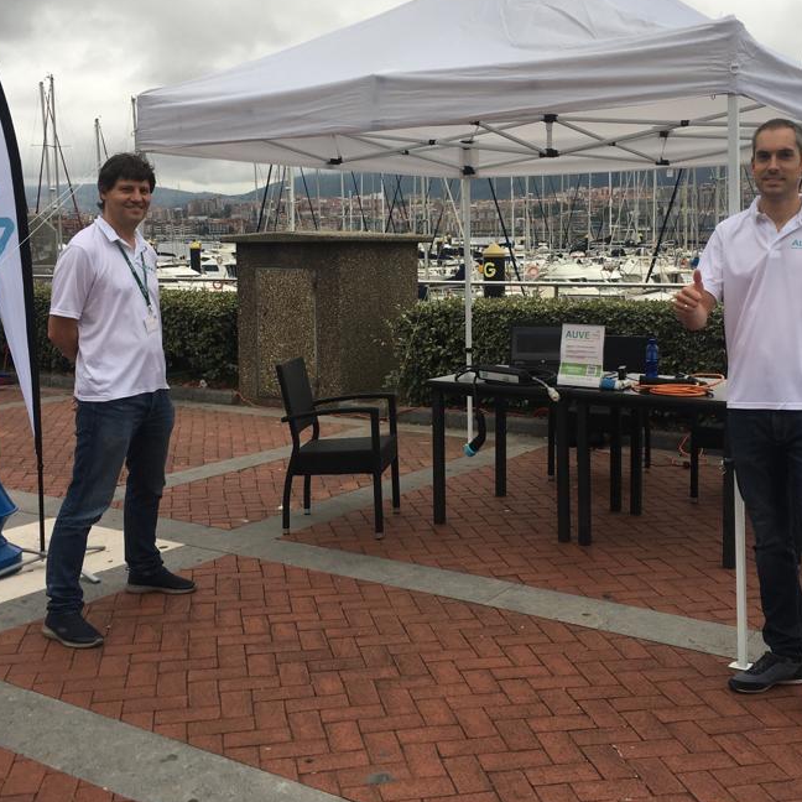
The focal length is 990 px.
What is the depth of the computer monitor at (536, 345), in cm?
620.3
